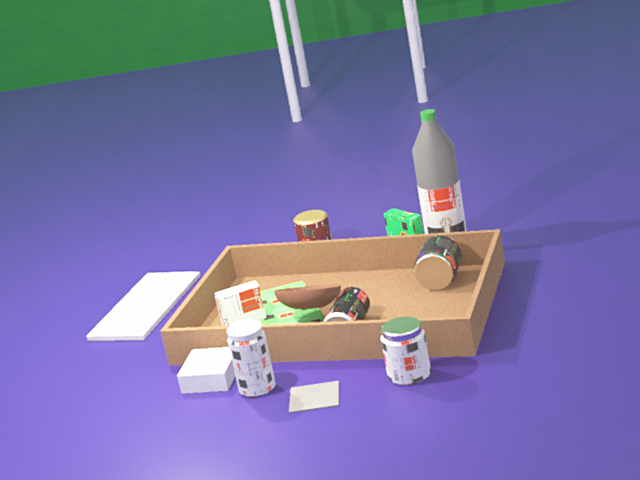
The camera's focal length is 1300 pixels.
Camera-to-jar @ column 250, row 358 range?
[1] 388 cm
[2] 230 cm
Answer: [2] 230 cm
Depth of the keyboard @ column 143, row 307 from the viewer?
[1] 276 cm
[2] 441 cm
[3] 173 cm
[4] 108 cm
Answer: [1] 276 cm
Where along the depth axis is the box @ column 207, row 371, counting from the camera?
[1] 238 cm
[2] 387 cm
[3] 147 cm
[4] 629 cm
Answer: [1] 238 cm
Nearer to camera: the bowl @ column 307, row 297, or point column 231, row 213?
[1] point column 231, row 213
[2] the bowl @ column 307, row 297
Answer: [2] the bowl @ column 307, row 297
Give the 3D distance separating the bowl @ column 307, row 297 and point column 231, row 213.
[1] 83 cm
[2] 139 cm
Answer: [1] 83 cm
